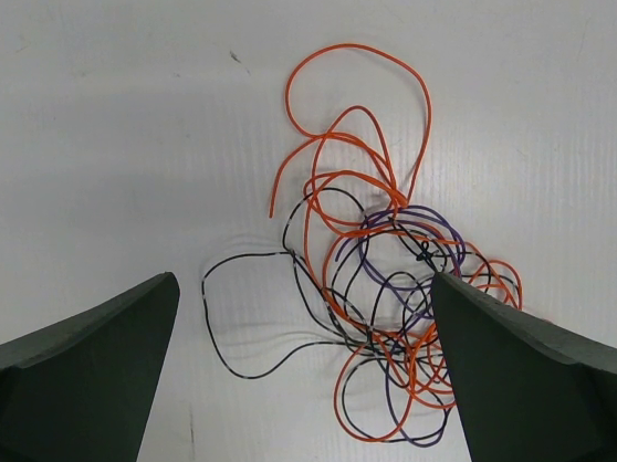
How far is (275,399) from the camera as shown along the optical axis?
0.27m

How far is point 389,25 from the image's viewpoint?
0.793 feet

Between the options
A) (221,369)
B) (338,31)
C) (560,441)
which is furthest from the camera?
(221,369)

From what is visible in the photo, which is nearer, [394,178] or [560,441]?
[560,441]

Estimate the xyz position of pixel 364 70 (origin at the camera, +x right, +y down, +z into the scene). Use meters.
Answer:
(0.030, -0.091, 0.244)

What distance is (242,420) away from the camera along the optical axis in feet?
0.89

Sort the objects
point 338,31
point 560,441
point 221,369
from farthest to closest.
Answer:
1. point 221,369
2. point 338,31
3. point 560,441

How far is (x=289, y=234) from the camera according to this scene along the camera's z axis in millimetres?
255

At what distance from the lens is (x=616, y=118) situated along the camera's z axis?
0.26 metres

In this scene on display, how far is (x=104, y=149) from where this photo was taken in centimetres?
24.0

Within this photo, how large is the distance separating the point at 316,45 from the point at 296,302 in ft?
0.49

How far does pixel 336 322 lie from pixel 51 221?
17.8 centimetres

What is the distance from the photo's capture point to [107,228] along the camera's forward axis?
0.807 ft

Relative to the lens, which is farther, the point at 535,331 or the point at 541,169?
the point at 541,169

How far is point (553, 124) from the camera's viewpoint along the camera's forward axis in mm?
257

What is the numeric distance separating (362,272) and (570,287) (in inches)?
5.37

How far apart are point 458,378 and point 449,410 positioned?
18.1 centimetres

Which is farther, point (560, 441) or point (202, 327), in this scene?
point (202, 327)

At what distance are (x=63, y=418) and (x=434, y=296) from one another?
113mm

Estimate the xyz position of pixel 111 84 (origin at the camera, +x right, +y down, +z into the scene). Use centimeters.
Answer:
(-11.1, -8.2, 23.6)

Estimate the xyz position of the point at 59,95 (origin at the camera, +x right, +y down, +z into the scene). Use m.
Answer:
(-0.140, -0.076, 0.235)

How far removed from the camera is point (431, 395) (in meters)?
0.28
